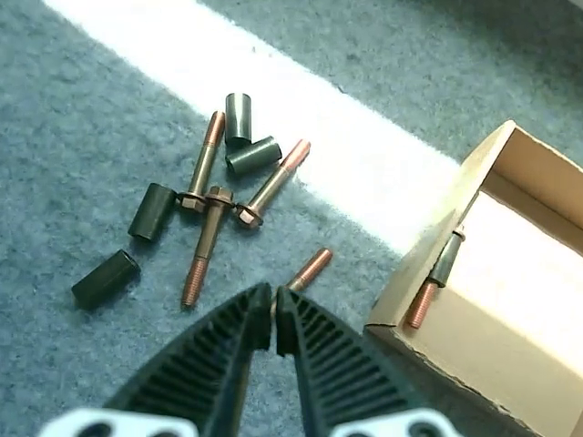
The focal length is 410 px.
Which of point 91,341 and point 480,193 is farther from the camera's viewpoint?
point 480,193

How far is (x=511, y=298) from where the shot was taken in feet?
0.894

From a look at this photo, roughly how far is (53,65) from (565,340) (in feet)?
1.262

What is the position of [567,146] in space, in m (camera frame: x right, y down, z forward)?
(0.205, -0.056, 0.317)

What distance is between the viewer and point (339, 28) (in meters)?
0.318

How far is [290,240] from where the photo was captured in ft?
0.867

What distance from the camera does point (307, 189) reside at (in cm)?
27.6

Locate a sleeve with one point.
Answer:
[439, 269]

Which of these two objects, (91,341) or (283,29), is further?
(283,29)

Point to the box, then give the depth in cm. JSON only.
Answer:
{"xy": [510, 365], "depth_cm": 26.0}

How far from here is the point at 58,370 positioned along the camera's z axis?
0.739ft

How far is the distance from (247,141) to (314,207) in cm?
6.2

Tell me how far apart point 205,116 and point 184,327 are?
0.458 feet

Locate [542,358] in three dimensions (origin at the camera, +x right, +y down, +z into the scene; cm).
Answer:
(15.4, 8.9, 26.4)

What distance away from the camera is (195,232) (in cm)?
25.7

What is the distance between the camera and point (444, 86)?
317 millimetres

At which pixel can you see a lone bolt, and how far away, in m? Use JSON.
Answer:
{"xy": [307, 269], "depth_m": 0.254}

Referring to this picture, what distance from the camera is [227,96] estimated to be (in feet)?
0.901

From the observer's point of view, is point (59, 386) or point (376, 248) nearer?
point (59, 386)

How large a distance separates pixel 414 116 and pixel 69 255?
0.248 meters
